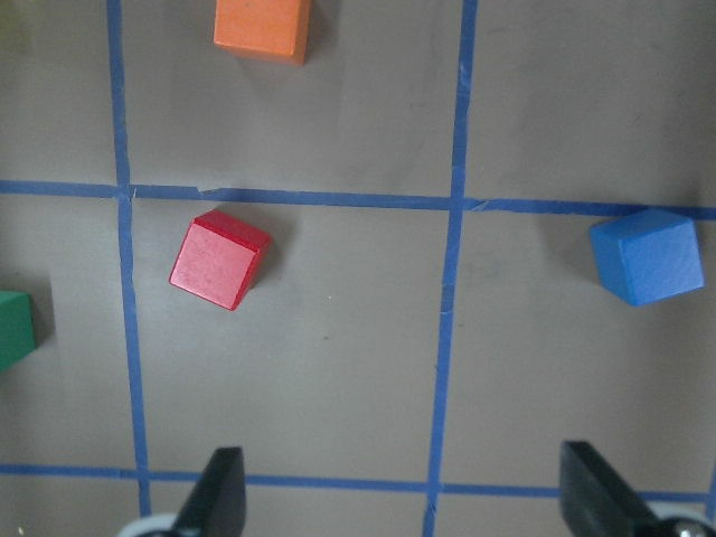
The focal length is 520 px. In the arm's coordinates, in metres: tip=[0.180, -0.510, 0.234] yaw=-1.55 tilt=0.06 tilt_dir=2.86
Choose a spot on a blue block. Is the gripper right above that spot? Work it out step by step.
Blue block: pixel (647, 257)
Going straight down, the gripper lands at: (382, 290)
Gap right in the picture ≈ 0.173 m
Gap up in the picture ≈ 0.030 m
Picture right, in the arm's axes = (cos(yaw), sin(yaw)) = (cos(-1.55), sin(-1.55)) = (0.021, -1.000)
Picture up, in the arm's axes = (-sin(yaw), cos(yaw)) = (1.000, 0.021)
Move = gap right × picture right + gap up × picture up = 0.173 × (0.021, -1.000) + 0.030 × (1.000, 0.021) = (0.034, -0.172) m
Goal = tip + move = (0.180, -0.510) + (0.034, -0.172) = (0.214, -0.682) m
Length of the move = √(0.034² + (-0.172)²) = 0.175 m
Lined up (within 0.02 m)? 0.175 ≥ 0.02, so no
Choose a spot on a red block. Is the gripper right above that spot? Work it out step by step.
Red block: pixel (222, 252)
Going straight down, the gripper lands at: (382, 290)
Gap right in the picture ≈ -0.106 m
Gap up in the picture ≈ 0.039 m
Picture right, in the arm's axes = (cos(yaw), sin(yaw)) = (cos(-1.55), sin(-1.55)) = (0.021, -1.000)
Picture up, in the arm's axes = (-sin(yaw), cos(yaw)) = (1.000, 0.021)
Move = gap right × picture right + gap up × picture up = -0.106 × (0.021, -1.000) + 0.039 × (1.000, 0.021) = (0.037, 0.107) m
Goal = tip + move = (0.180, -0.510) + (0.037, 0.107) = (0.217, -0.403) m
Length of the move = √(0.037² + 0.107²) = 0.113 m
Lined up (within 0.02 m)? 0.113 ≥ 0.02, so no
